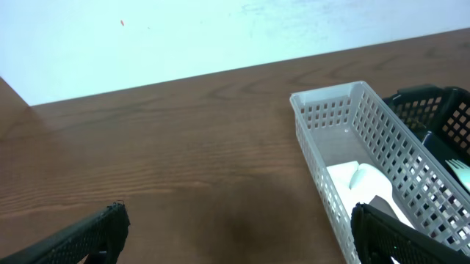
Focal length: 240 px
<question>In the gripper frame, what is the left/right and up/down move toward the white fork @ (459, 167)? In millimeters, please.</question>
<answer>321mm to the right, 123mm down</answer>
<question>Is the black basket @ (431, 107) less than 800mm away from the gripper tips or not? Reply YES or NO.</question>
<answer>YES</answer>
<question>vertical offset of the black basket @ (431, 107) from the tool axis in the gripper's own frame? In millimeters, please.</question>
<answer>54mm down</answer>
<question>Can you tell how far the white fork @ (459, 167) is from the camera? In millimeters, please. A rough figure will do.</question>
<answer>341mm</answer>
